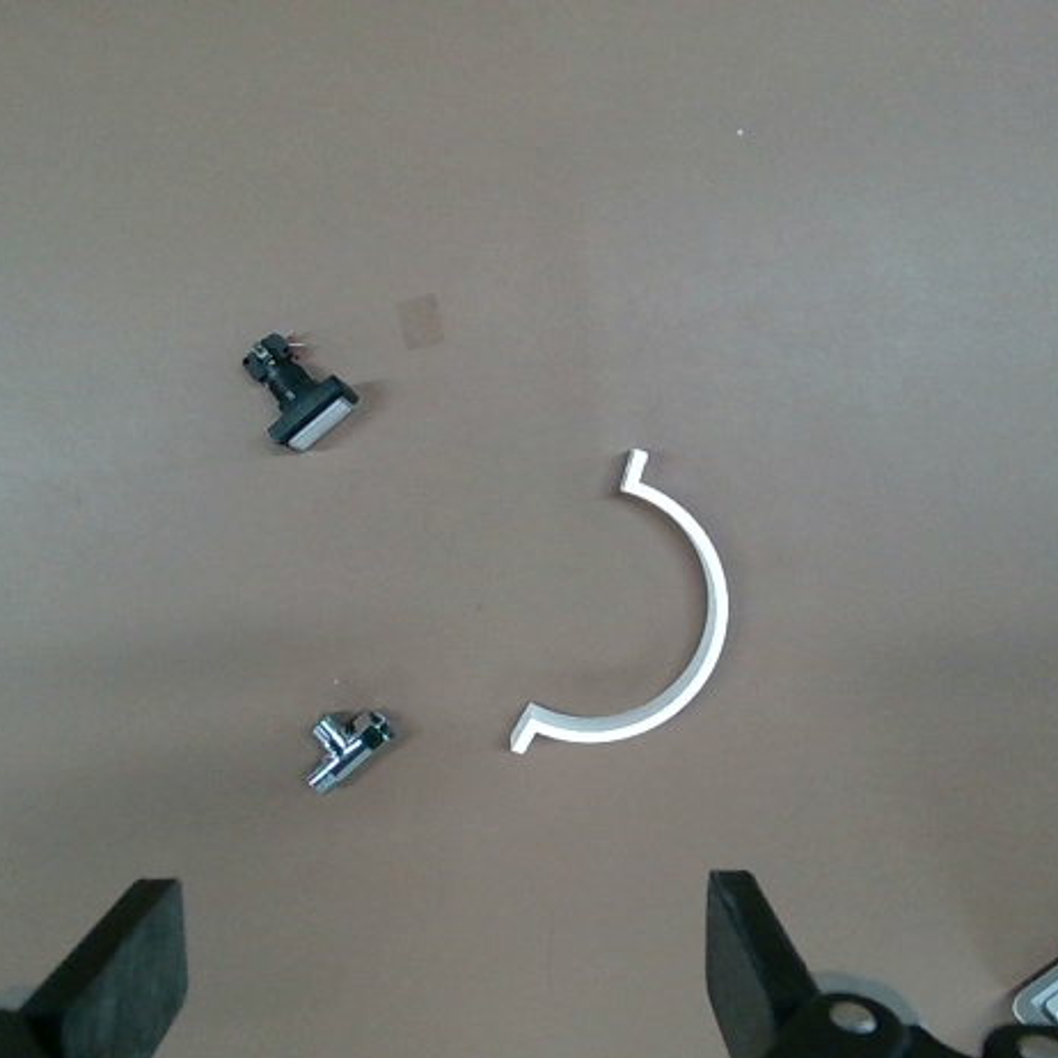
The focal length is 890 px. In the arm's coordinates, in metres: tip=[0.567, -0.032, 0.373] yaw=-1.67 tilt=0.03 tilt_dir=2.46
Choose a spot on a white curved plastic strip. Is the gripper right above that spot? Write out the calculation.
White curved plastic strip: at (537, 722)
Going straight down, the gripper lands at: (502, 588)
Gap right in the image ≈ 0.020 m
Gap up in the image ≈ -0.080 m
Image right, in the arm's axes = (cos(yaw), sin(yaw)) = (cos(-1.67), sin(-1.67)) = (-0.099, -0.995)
Image up, in the arm's axes = (-sin(yaw), cos(yaw)) = (0.995, -0.099)
Move = gap right * image right + gap up * image up = 0.020 * (-0.099, -0.995) + (-0.080) * (0.995, -0.099) = (-0.082, -0.012) m
Target = tip + move = (0.567, -0.032) + (-0.082, -0.012) = (0.485, -0.044) m
Distance to move = sqrt((-0.082)^2 + (-0.012)^2) = 0.083 m
Lined up (within 0.02 m)? 0.083 >= 0.02, so no
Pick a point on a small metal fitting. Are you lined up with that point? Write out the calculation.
Small metal fitting: at (349, 743)
Going straight down, the gripper lands at: (502, 588)
Gap right in the image ≈ -0.093 m
Gap up in the image ≈ -0.091 m
Image right, in the arm's axes = (cos(yaw), sin(yaw)) = (cos(-1.67), sin(-1.67)) = (-0.099, -0.995)
Image up, in the arm's axes = (-sin(yaw), cos(yaw)) = (0.995, -0.099)
Move = gap right * image right + gap up * image up = -0.093 * (-0.099, -0.995) + (-0.091) * (0.995, -0.099) = (-0.081, 0.102) m
Target = tip + move = (0.567, -0.032) + (-0.081, 0.102) = (0.486, 0.070) m
Distance to move = sqrt((-0.081)^2 + 0.102^2) = 0.130 m
Lined up (within 0.02 m)? 0.130 >= 0.02, so no
